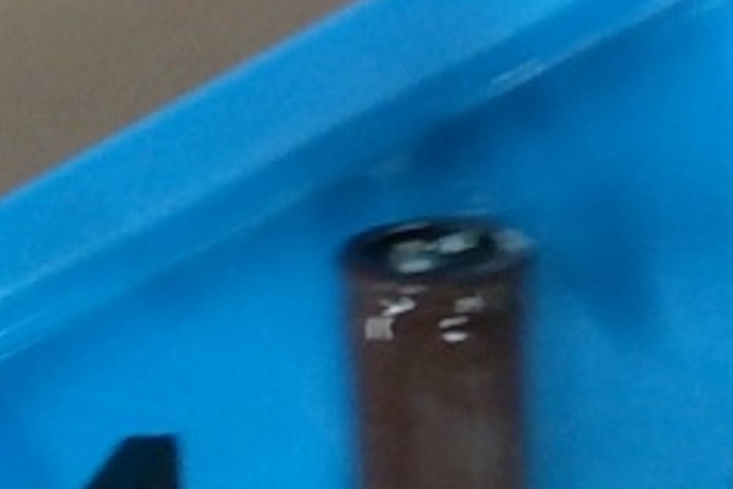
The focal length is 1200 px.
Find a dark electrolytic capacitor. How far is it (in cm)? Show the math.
Position in the image: (431, 286)
Edges: (360, 437), (524, 437)
Size in pixels = 524 - 360 = 164 px
Actual size ≈ 2.4 cm
Depth = focal length · actual size / size in pixels = 1200 · 2.4 / 164 = 17.6 cm
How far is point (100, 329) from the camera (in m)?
0.204
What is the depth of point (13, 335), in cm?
20.4
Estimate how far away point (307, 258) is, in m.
0.197
